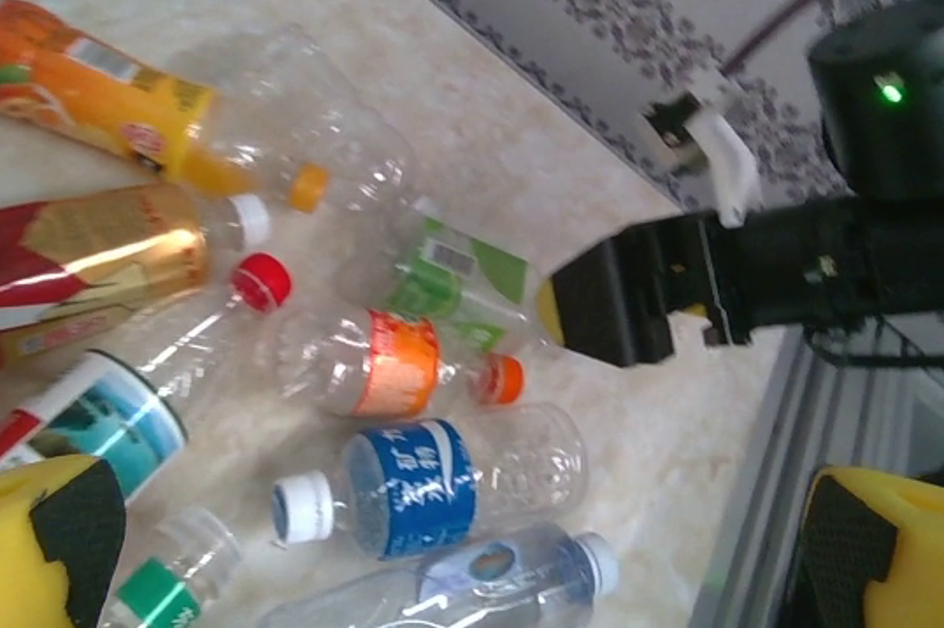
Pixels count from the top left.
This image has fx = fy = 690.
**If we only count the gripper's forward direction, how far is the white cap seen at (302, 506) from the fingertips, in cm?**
15.7 centimeters.

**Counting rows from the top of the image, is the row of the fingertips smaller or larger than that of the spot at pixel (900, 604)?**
Smaller.

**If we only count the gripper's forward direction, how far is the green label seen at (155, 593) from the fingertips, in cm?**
11.1 centimeters.

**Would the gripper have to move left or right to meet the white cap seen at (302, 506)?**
Left.

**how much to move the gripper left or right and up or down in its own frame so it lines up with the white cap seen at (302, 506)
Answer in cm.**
7.1 centimeters to the left and 17.0 centimeters down.

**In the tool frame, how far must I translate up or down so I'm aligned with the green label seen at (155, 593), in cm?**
16.9 centimeters down.

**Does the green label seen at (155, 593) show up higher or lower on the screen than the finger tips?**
Lower.

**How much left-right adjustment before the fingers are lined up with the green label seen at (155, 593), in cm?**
12.0 centimeters to the left.

